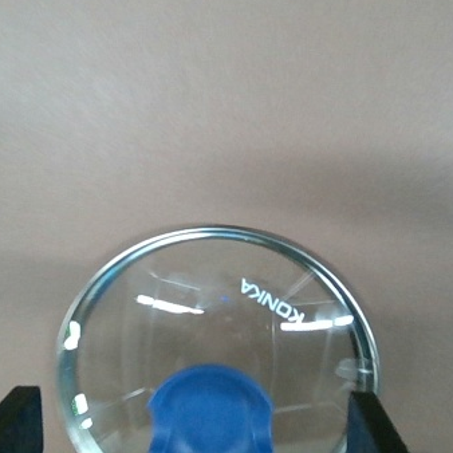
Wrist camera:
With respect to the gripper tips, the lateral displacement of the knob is 0.1 centimeters right.
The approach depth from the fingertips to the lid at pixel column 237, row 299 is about 11.2 centimeters.
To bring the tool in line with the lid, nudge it right.
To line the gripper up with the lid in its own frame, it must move 1.3 centimeters up.
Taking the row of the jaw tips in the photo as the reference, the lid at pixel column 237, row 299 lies above it.
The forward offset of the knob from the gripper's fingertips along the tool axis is 6.3 centimeters.
